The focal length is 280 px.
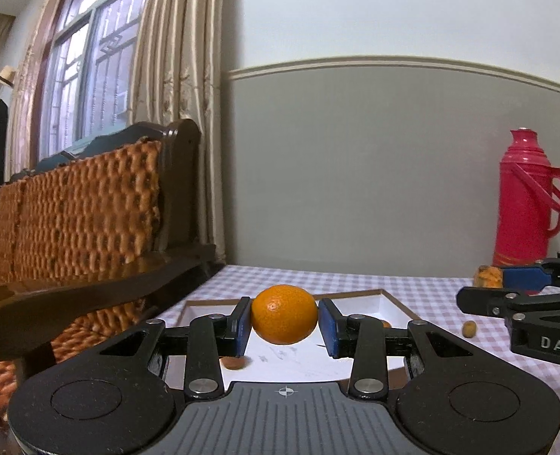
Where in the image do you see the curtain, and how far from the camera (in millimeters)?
[173,51], 668 millimeters

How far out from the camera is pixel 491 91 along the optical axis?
0.512 m

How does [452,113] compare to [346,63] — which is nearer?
[452,113]

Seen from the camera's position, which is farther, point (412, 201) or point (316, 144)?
point (316, 144)

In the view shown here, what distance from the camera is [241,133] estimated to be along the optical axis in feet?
2.415

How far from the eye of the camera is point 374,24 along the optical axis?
1.944ft

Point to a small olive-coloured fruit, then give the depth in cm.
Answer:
(468, 328), 33.4 cm

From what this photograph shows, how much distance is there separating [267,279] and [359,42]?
66.0 cm

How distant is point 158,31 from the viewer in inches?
26.32

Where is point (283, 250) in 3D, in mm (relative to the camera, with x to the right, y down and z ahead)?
(8, 62, 749)

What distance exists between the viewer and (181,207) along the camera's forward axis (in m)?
0.666

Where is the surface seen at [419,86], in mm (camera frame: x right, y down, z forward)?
(343, -354, 577)

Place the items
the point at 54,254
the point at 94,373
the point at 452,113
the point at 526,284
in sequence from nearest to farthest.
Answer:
the point at 94,373 → the point at 526,284 → the point at 452,113 → the point at 54,254

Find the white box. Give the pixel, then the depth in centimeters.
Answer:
(396, 310), 39.1 centimeters

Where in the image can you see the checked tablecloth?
(439, 302)

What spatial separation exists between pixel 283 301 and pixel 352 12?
821 millimetres

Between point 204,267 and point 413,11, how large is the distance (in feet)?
3.015

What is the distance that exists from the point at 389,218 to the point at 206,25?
29.83 inches

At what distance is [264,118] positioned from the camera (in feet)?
2.333

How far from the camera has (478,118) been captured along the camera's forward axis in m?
0.540

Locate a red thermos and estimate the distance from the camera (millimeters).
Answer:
(525, 202), 419 millimeters

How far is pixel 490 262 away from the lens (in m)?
0.579

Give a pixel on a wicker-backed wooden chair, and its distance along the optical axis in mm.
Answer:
(98,209), 668 mm
